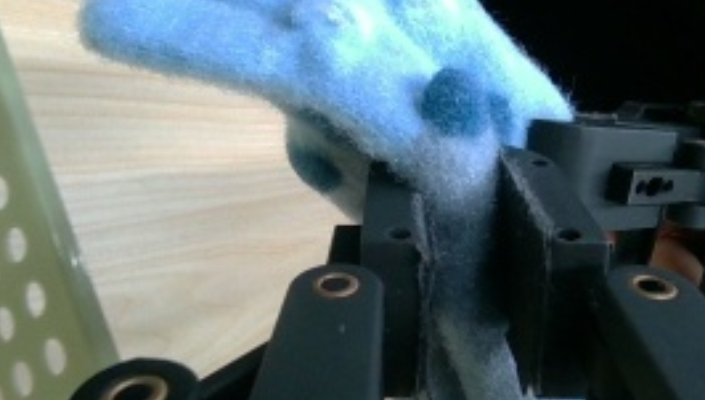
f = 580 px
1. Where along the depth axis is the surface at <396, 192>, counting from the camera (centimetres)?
9.3 cm
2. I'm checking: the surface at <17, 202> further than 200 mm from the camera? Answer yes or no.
no
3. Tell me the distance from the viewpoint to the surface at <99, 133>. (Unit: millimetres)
275 mm
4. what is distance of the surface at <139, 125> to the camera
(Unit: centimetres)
29.4 cm
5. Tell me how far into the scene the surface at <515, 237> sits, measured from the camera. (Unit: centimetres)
8.8 cm
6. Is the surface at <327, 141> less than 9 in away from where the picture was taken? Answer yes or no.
yes
